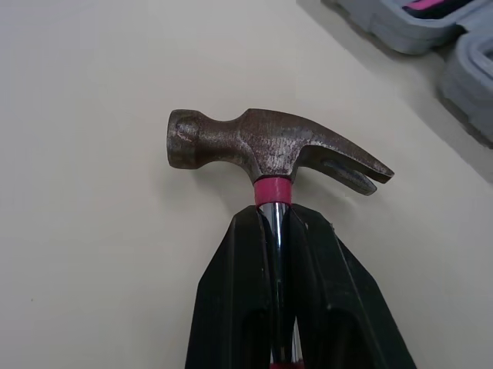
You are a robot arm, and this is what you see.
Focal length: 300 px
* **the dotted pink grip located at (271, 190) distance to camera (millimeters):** 95
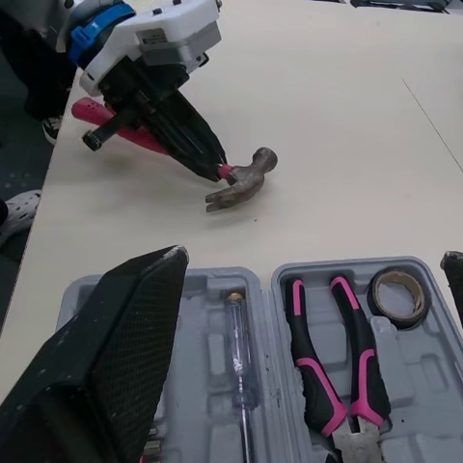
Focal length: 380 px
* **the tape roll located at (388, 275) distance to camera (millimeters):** 272
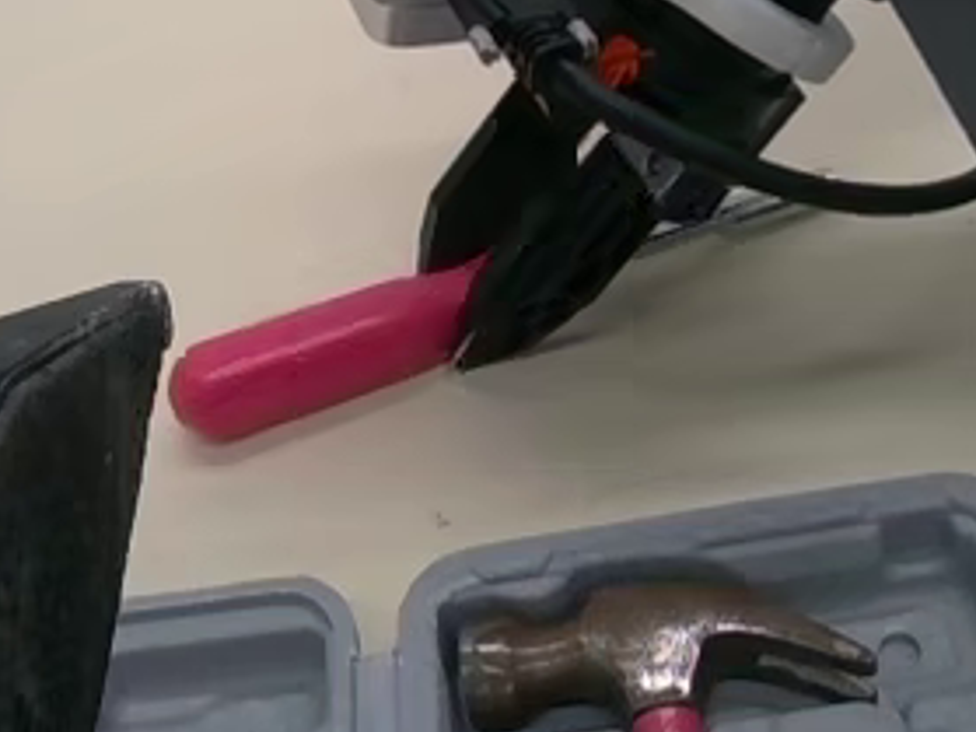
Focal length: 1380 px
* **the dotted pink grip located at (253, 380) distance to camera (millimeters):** 314
